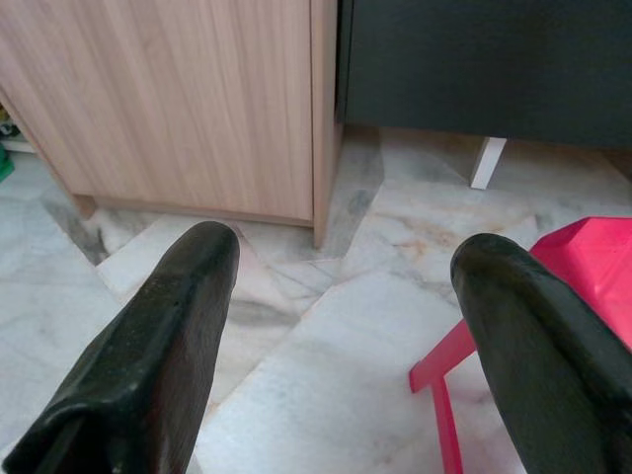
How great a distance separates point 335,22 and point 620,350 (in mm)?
700

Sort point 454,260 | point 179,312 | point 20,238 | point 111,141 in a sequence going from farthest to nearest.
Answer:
point 20,238 → point 111,141 → point 454,260 → point 179,312

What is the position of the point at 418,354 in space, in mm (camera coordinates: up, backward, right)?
(-215, -721, 182)

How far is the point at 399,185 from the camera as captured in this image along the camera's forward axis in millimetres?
1019

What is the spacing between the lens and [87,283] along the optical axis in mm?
814

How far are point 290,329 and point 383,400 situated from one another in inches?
8.23

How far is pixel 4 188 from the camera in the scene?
1.00 m

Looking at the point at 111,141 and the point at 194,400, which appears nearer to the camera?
the point at 194,400

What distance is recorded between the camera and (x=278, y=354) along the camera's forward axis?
2.368 feet

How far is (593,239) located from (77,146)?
2.724 feet

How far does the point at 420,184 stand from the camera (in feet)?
3.35

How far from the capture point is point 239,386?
684mm

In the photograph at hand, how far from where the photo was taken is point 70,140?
74.6cm

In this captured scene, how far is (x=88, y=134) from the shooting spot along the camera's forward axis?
72.9 centimetres

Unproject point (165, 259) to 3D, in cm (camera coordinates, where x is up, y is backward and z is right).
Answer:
(-0.5, -8.3, -3.2)

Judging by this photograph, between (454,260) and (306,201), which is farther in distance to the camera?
(306,201)

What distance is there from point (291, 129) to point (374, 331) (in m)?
0.40

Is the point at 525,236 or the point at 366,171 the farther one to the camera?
the point at 366,171

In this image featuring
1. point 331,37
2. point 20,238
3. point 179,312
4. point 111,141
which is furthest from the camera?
point 20,238

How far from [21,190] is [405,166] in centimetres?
98.3

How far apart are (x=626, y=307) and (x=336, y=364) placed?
0.50 meters

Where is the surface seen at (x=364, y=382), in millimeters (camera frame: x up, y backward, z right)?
(-255, -687, 81)

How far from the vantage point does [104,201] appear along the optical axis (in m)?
0.92
